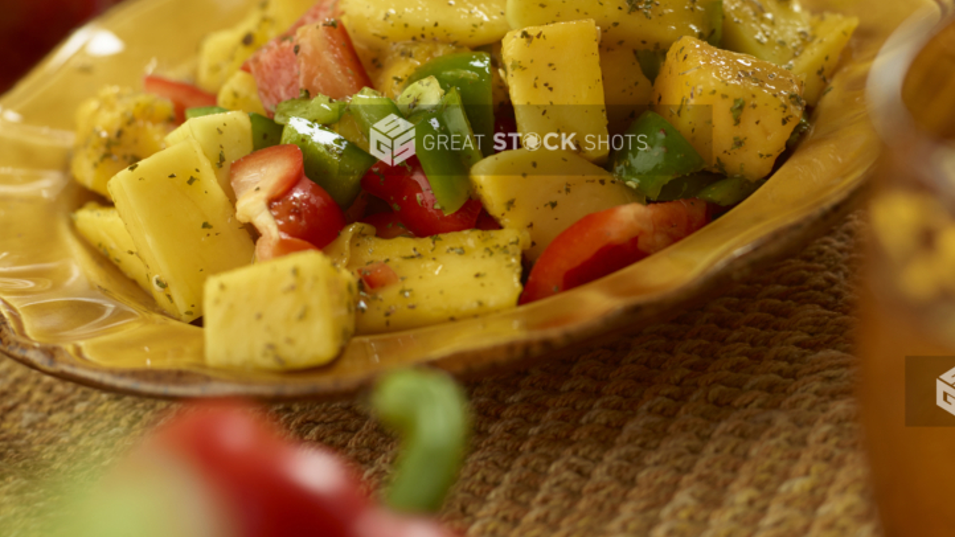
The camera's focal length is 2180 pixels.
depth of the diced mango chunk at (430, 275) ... 0.490 meters
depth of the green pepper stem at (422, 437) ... 0.345 meters
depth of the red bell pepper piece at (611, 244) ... 0.491 meters
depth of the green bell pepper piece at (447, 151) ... 0.515 meters
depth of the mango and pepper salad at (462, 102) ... 0.526 meters
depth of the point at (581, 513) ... 0.455 meters
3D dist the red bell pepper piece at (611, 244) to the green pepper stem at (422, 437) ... 0.152 meters
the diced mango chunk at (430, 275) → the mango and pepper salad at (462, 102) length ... 0.054 meters
